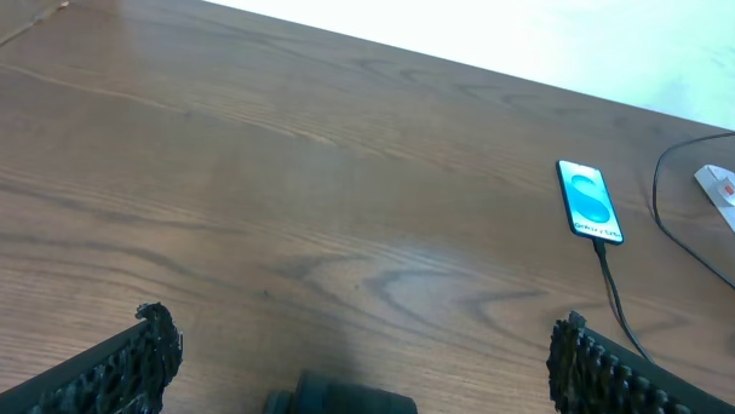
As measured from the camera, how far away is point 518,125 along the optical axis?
2.333 feet

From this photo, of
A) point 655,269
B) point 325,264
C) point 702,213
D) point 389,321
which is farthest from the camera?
point 702,213

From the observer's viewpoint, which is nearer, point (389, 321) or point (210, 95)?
point (389, 321)

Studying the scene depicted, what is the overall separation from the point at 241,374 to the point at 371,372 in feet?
0.39

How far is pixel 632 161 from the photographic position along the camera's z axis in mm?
711

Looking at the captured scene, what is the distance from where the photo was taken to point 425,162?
0.59 m

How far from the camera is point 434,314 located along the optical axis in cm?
42.6

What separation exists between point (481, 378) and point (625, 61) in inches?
29.19

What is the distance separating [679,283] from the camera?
0.53 meters

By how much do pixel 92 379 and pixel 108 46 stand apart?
0.72m

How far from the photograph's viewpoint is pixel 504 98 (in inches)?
30.09

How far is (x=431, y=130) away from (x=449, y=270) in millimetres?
268

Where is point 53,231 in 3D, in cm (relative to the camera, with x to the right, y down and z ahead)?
(-32.1, 2.5, 39.5)

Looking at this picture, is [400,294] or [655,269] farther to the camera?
[655,269]

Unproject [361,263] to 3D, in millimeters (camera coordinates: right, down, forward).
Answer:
(-7, 64, 449)

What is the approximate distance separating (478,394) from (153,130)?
50.2cm

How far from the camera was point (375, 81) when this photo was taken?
70.9 centimetres

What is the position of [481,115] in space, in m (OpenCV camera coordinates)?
(0.204, -0.164, 0.707)

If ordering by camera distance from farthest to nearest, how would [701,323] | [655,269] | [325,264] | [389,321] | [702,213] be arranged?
[702,213]
[655,269]
[701,323]
[325,264]
[389,321]

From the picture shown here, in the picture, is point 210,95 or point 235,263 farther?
point 210,95

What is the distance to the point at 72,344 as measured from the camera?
334 millimetres

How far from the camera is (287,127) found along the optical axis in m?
0.58

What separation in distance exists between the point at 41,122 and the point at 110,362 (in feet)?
1.85
